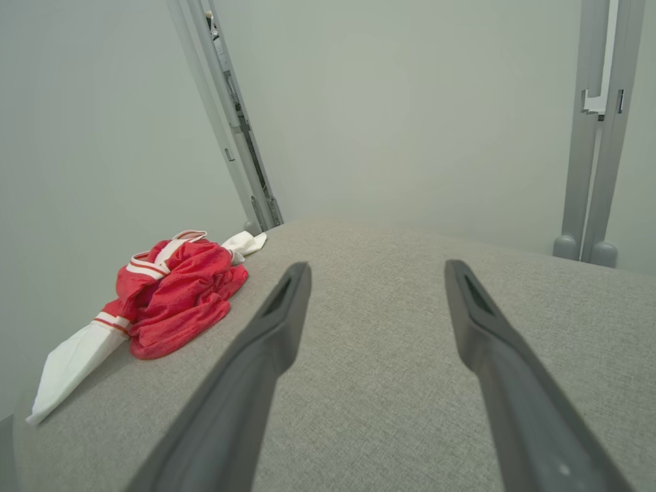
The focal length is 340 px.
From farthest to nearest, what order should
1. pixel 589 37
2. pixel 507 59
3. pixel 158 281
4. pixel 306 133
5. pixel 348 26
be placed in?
pixel 306 133 > pixel 348 26 > pixel 507 59 > pixel 589 37 > pixel 158 281

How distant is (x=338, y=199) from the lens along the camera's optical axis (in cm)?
105.4

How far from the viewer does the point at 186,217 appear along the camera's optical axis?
3.132 feet

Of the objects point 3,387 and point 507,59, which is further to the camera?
point 3,387

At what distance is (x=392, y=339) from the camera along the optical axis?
0.300 meters

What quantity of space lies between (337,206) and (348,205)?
54 millimetres

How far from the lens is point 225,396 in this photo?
6.7cm

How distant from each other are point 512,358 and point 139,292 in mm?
413

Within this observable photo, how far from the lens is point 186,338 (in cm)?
37.9

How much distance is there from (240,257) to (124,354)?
0.194 m

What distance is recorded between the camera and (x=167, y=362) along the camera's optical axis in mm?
366

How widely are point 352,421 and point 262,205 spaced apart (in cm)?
115.5

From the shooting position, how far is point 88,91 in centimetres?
76.2

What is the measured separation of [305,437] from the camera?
243mm

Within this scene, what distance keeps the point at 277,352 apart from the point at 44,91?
0.913 meters

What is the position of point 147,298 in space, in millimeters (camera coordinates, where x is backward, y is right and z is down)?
(-402, -201, 60)

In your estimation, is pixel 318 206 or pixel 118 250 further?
pixel 318 206

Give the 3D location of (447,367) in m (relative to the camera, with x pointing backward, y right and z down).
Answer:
(-0.258, 0.094, 0.096)

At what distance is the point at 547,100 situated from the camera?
53.5cm

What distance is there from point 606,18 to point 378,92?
446mm

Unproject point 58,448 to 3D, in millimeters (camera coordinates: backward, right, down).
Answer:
(-324, -246, 185)

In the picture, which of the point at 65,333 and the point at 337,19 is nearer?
the point at 337,19

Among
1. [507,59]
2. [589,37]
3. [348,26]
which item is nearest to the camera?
[589,37]
